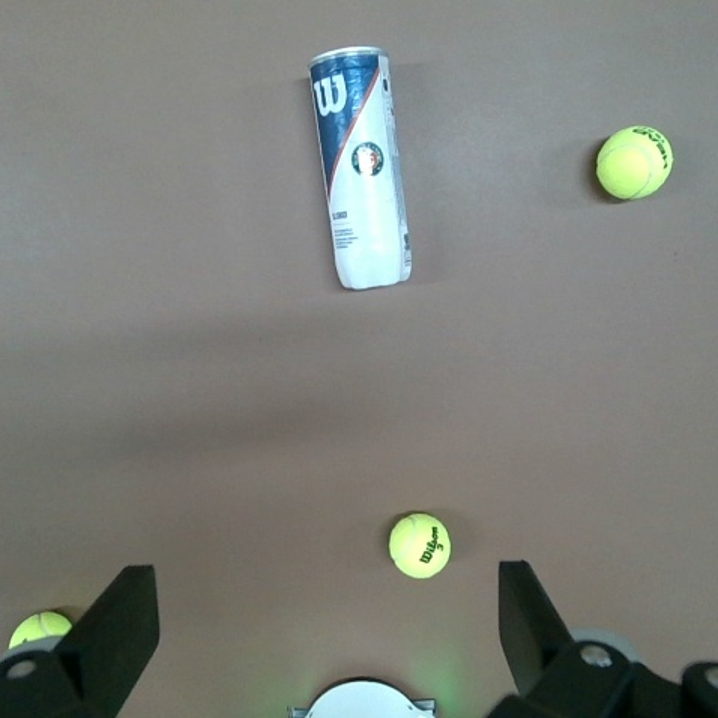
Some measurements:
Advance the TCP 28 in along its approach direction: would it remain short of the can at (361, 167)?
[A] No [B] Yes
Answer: A
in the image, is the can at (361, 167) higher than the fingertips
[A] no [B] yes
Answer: B
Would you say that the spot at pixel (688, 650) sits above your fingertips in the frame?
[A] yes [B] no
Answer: B
